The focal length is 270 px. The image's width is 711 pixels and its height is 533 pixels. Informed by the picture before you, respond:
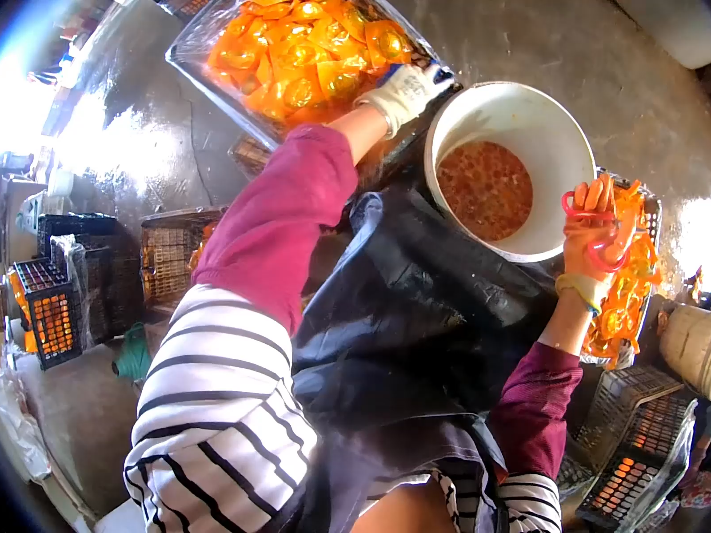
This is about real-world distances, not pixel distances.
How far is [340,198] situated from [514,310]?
25.4 cm

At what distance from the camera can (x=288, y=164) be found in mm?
234

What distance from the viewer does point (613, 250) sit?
0.224 m

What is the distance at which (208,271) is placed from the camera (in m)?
0.176

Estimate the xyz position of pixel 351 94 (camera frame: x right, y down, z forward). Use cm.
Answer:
(-1.3, -30.3, 41.5)

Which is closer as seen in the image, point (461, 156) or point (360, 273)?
point (360, 273)

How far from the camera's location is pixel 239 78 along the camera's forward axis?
37.3cm

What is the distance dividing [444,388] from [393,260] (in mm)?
223

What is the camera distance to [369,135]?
32.7 cm

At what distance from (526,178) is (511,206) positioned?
8.9 centimetres

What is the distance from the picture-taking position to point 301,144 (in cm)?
24.7

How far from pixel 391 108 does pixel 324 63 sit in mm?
171

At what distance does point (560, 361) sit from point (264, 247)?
341mm

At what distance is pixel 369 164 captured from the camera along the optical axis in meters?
0.445

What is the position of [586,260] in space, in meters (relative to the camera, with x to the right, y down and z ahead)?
(0.276, -0.005, 0.242)

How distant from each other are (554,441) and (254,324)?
1.087 ft

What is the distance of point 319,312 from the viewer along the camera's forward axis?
15.12 inches

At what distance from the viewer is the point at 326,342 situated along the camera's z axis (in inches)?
14.90

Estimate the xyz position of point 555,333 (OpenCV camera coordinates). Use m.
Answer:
(0.242, 0.085, 0.261)
